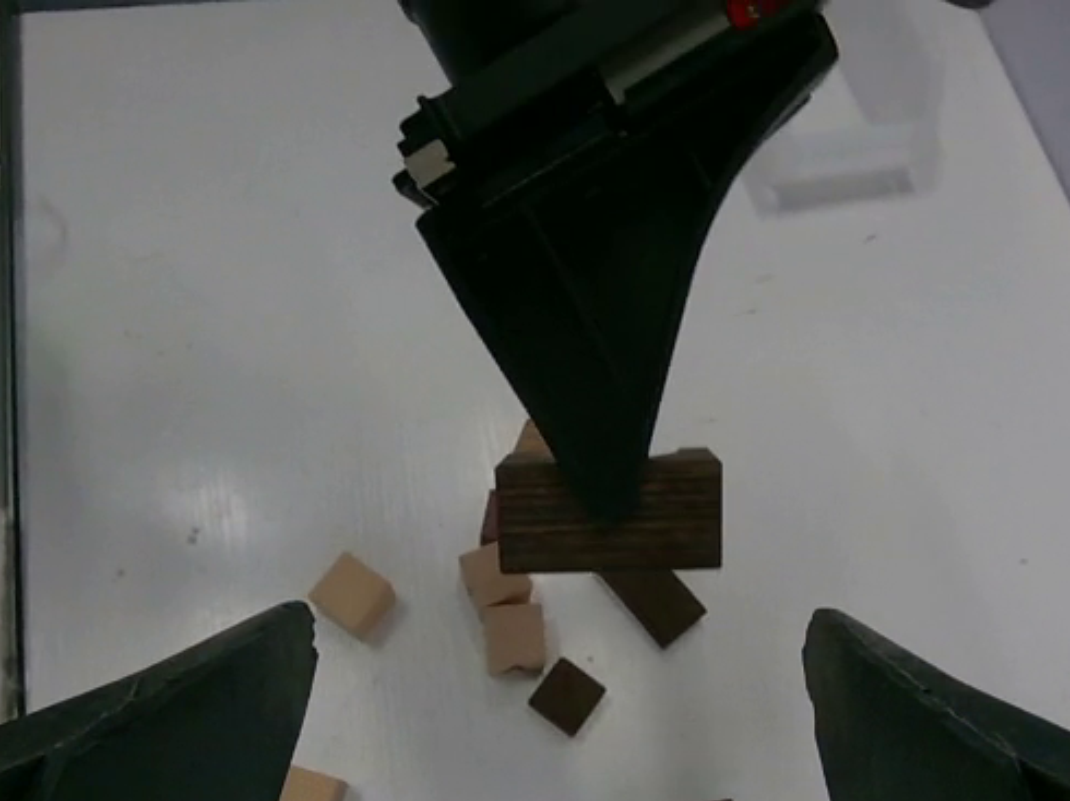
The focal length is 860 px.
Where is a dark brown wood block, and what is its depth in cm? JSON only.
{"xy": [566, 697], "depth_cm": 43.9}
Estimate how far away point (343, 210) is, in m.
0.540
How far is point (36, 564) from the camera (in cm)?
44.5
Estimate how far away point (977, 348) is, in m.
0.560
